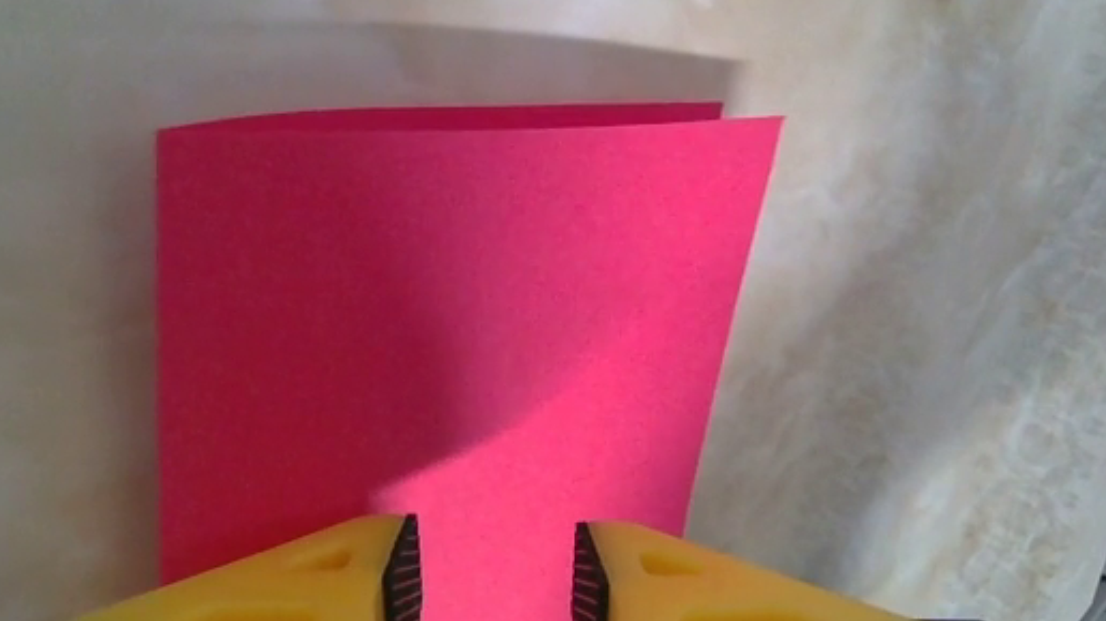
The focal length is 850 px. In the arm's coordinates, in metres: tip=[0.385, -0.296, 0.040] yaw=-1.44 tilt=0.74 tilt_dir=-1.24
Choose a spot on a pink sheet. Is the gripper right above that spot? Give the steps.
Pink sheet: pixel (451, 317)
Going straight down, the gripper lands at: (396, 482)
Error right in the picture ~ 0.008 m
Error up in the picture ~ 0.021 m
Picture right, in the arm's axes = (cos(yaw), sin(yaw)) = (cos(-1.44), sin(-1.44)) = (0.130, -0.991)
Picture up, in the arm's axes = (-sin(yaw), cos(yaw)) = (0.991, 0.130)
Move = error right * picture right + error up * picture up = 0.008 * (0.130, -0.991) + 0.021 * (0.991, 0.130) = (0.022, -0.005) m
New position = tip + move = (0.385, -0.296) + (0.022, -0.005) = (0.407, -0.301) m
Length of the move = sqrt(0.022**2 + (-0.005)**2) = 0.023 m
Lined up (within 0.02 m)? 0.023 >= 0.02, so no
